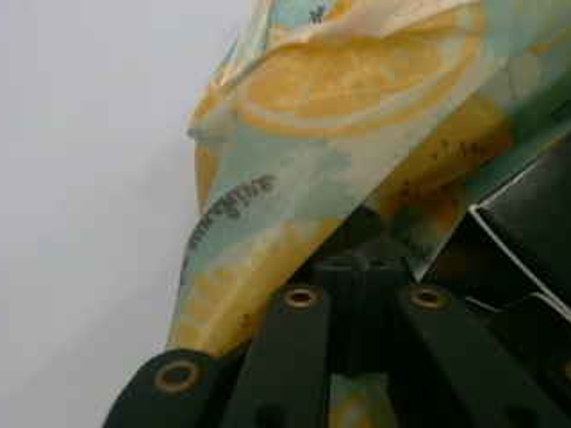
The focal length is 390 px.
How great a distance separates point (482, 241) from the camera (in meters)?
0.080

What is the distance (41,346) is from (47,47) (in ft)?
0.484

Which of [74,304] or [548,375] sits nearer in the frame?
[548,375]

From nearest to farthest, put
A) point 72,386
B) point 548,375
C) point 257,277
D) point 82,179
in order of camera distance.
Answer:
point 548,375, point 257,277, point 72,386, point 82,179

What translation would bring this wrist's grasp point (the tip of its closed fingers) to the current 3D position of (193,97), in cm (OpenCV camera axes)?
(-5.3, -5.7, 5.3)

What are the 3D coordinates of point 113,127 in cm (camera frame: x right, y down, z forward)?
(-7.1, -3.6, 16.3)

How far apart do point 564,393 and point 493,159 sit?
0.230ft

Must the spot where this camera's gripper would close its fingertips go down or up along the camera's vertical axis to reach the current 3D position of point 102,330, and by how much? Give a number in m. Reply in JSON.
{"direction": "down", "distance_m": 0.029}

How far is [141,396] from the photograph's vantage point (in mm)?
55

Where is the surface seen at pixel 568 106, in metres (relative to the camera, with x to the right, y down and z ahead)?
(0.082, -0.031, 0.108)

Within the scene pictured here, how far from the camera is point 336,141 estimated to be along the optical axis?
0.078 meters

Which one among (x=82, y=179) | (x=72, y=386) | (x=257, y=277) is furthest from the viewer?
(x=82, y=179)

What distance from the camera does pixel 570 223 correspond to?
0.071m

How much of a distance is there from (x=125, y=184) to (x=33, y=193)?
0.037 metres

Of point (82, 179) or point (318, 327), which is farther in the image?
point (82, 179)

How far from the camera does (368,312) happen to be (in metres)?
0.080

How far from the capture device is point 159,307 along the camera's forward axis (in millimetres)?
125

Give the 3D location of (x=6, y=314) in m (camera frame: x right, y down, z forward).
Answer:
(-0.091, 0.033, 0.130)

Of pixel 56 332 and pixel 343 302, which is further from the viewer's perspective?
pixel 56 332

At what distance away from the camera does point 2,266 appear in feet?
0.455

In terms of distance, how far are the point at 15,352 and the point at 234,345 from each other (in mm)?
90

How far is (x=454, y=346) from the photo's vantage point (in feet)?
0.191

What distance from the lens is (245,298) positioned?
76 millimetres

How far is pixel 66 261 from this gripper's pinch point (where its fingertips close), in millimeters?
94

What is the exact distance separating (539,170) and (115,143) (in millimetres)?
148

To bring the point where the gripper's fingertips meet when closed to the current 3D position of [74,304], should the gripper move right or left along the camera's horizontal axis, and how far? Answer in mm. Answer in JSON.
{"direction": "left", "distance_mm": 83}

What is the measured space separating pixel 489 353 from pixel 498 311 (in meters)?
0.018
